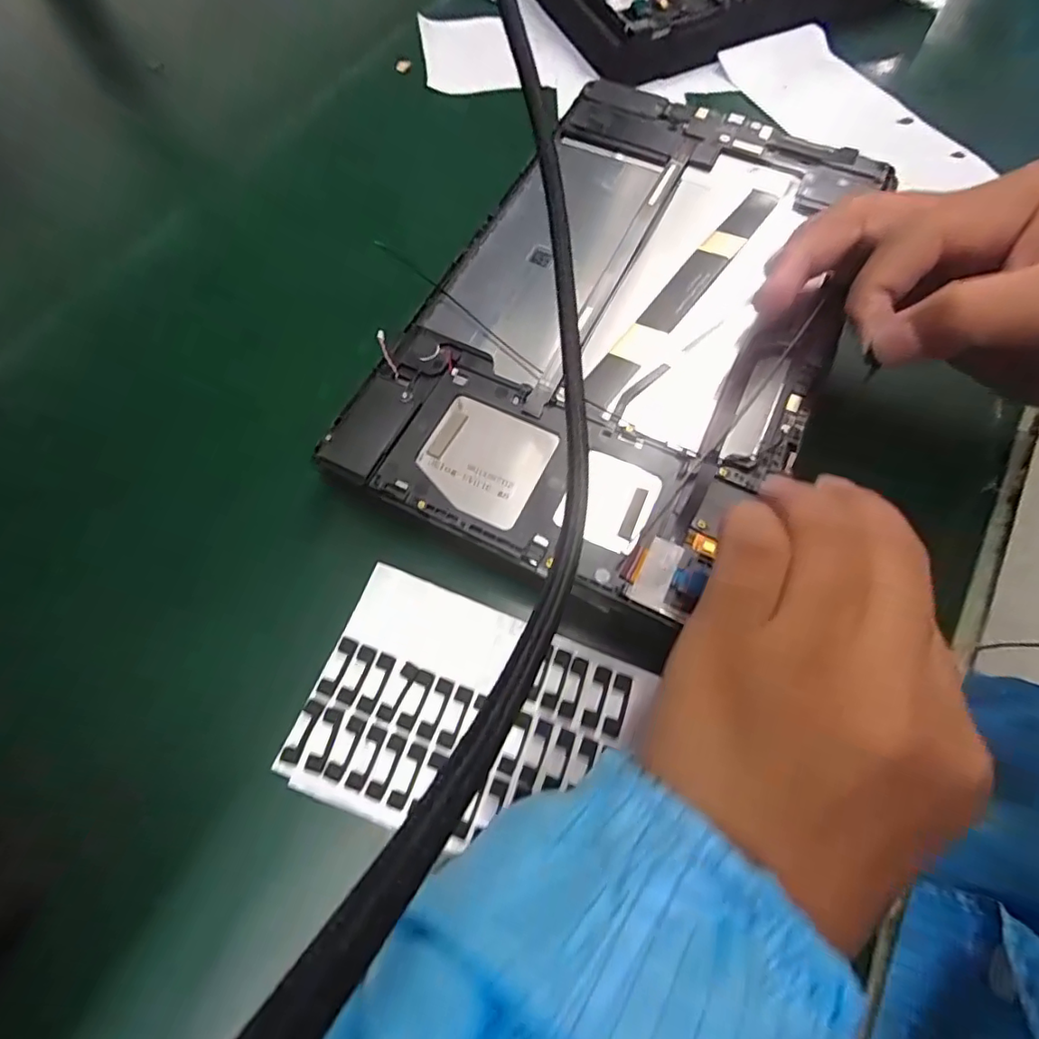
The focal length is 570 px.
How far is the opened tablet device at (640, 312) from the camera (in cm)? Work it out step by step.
Edge pixels: (744, 114), (514, 564)
Physical size: about 20.3 cm
Size in the image = sqrt((744 - 514)^2 + (564 - 114)^2) = 505 px
Distance from the camera = focal length * physical size / size in the image = 570 * 20.3 / 505 = 22.9 cm
